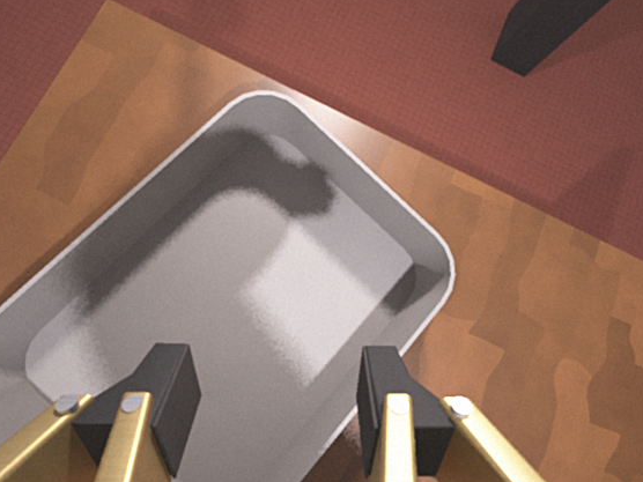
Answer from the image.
camera range to the bin at column 233, row 283:
12.3in
point column 217, row 318 camera distance:
12.1in
point column 333, row 164 camera range:
12.2in
